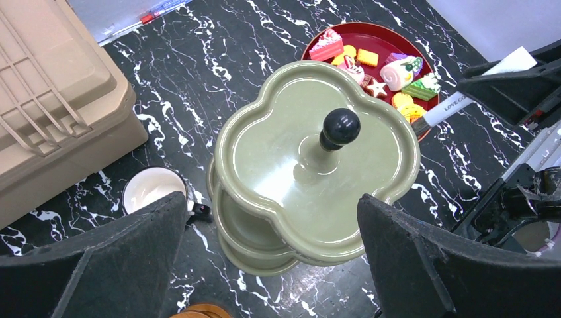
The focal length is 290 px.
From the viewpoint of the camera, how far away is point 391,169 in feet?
0.959

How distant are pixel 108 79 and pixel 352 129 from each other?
27.6 cm

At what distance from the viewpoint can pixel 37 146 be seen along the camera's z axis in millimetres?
308

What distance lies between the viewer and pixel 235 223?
357 millimetres

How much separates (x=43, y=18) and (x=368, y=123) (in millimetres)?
382

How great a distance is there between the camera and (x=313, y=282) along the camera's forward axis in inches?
19.14

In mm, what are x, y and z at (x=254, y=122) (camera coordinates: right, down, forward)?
(-21, -40, 288)

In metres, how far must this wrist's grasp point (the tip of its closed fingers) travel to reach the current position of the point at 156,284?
0.066

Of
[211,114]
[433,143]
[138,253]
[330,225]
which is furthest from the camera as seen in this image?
[433,143]

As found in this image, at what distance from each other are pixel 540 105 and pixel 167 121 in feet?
1.741

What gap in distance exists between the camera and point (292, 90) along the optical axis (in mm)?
304

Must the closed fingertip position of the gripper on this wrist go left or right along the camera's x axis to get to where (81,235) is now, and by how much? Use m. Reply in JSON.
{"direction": "left", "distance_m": 0.059}

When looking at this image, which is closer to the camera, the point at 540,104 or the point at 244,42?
the point at 540,104

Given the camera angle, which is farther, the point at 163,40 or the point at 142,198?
the point at 163,40

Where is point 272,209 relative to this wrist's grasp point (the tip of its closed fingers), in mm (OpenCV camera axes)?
(0, 24, 107)

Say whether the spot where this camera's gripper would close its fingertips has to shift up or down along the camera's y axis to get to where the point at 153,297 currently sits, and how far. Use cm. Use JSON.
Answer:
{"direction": "down", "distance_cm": 3.5}

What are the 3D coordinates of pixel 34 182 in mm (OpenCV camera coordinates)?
(-325, 28, 382)

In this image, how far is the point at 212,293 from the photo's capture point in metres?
0.460

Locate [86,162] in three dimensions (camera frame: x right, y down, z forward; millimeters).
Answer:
(-286, 1, 428)

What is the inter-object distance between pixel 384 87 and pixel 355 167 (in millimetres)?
383

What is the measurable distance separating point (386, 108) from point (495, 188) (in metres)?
0.446

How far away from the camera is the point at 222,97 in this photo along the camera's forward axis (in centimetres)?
55.9

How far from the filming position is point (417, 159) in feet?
0.942

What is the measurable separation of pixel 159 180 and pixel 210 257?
0.524 ft

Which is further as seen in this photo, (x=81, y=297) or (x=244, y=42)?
(x=244, y=42)

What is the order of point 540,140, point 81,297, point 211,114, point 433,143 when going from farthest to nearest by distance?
point 540,140
point 433,143
point 211,114
point 81,297

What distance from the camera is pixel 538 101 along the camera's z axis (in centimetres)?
29.7
